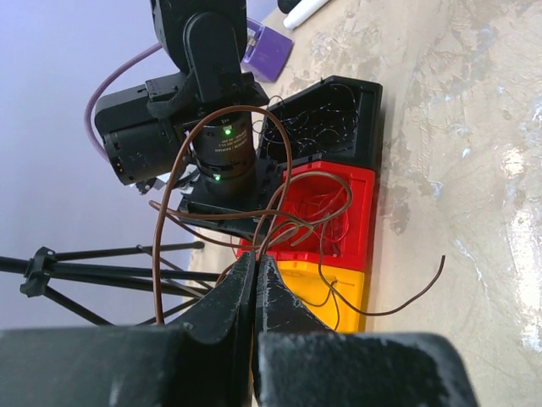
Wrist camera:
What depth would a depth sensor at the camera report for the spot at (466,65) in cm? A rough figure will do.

37

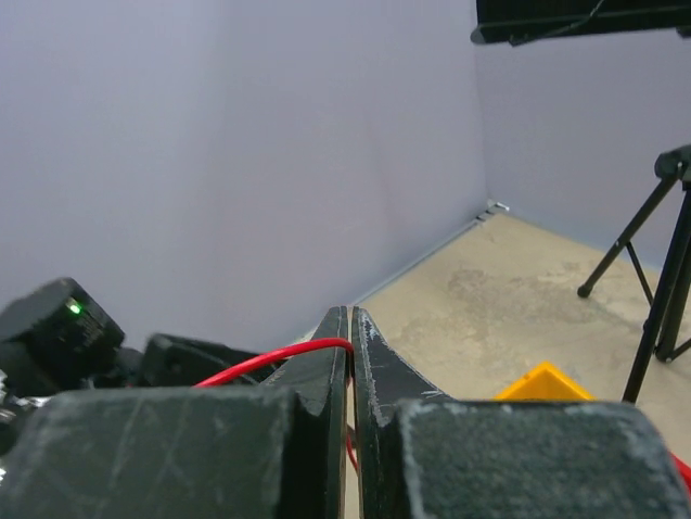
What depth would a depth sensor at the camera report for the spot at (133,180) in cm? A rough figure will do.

59

